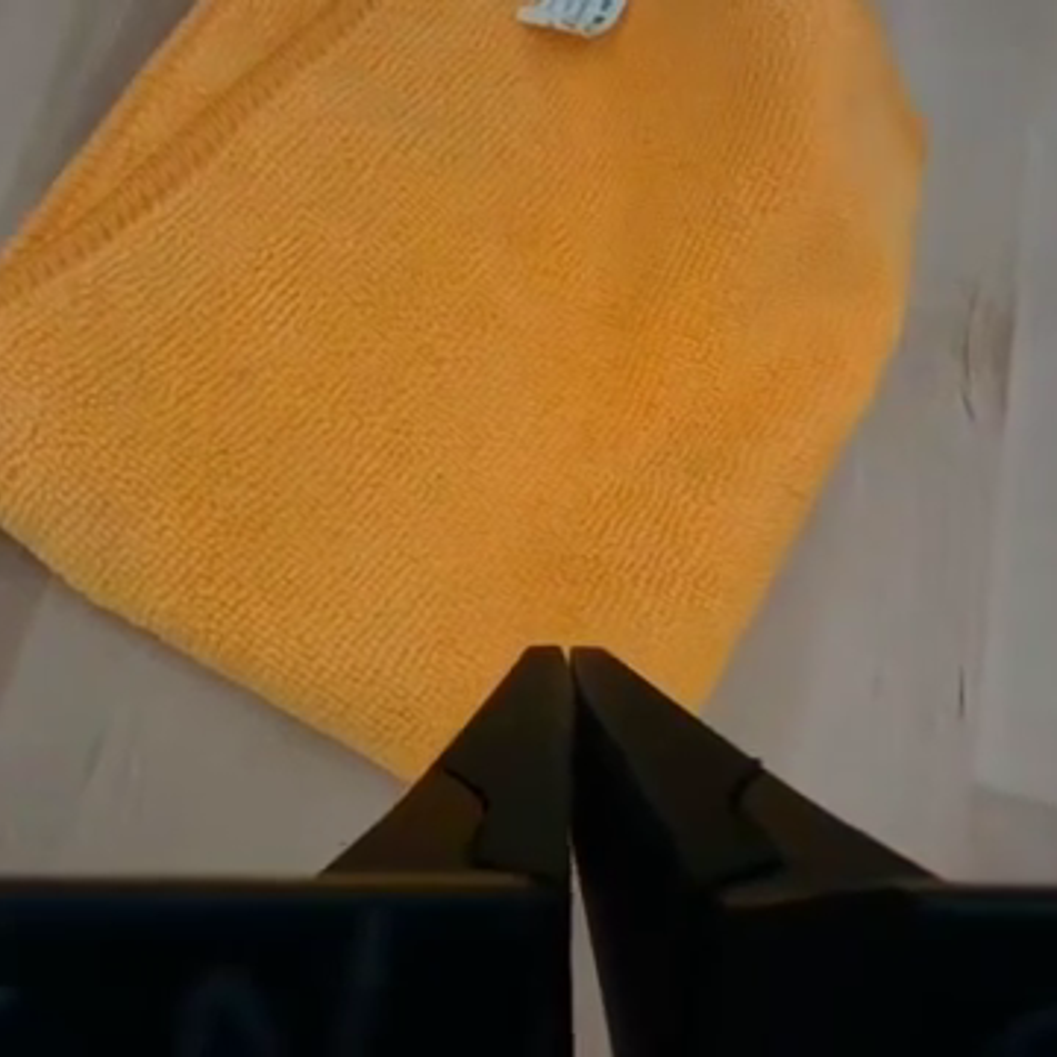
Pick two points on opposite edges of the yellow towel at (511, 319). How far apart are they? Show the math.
Real span ≈ 16.5 cm
Edge pixels: (125, 99), (816, 494)
Apparent span = √((816 − 125)² + (494 − 99)²) = 796 px
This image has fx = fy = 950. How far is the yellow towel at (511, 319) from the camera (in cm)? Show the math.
Distance = focal length × real span / apparent span = 950 × 16.5 / 796 = 19.7 cm
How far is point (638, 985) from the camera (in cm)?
7.5
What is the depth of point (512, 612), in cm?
18.6
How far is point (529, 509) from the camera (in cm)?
19.1
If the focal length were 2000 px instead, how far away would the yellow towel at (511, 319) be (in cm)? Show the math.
Distance = focal length × real span / apparent span = 2000 × 16.5 / 796 = 41.5 cm
